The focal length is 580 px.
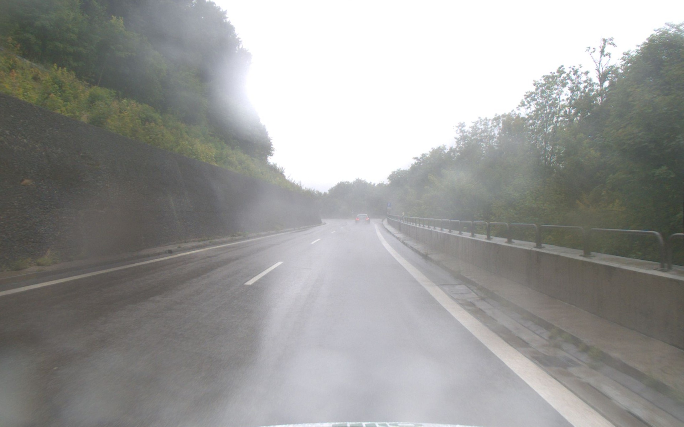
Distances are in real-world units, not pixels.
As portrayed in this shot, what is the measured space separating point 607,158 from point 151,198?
17.8 metres

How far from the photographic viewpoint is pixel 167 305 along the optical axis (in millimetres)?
9622

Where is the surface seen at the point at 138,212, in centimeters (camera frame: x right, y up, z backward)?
(-813, -9, -2240)

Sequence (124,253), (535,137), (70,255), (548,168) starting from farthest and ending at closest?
(535,137), (548,168), (124,253), (70,255)

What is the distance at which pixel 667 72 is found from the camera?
1828cm

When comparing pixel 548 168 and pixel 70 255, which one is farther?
pixel 548 168

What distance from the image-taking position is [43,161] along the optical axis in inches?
643

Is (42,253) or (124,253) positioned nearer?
(42,253)

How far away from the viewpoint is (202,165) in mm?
34888

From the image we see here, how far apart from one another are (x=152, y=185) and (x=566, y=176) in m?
28.1

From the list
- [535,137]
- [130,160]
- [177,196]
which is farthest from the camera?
[535,137]

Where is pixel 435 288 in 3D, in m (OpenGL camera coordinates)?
(1.81, -1.54, -11.80)

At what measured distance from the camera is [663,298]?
6222 mm

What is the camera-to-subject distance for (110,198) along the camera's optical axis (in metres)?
20.0

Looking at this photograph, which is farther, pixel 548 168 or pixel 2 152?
pixel 548 168

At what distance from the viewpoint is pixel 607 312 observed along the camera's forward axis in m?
7.58

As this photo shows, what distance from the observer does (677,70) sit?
60.9 ft

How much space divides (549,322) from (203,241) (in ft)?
79.7

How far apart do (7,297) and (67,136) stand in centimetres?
903

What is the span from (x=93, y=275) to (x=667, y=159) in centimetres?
1516

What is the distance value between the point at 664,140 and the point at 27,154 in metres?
17.1

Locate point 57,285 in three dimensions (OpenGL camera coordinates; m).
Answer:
(-6.09, -1.52, -12.09)

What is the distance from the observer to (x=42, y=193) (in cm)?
1565
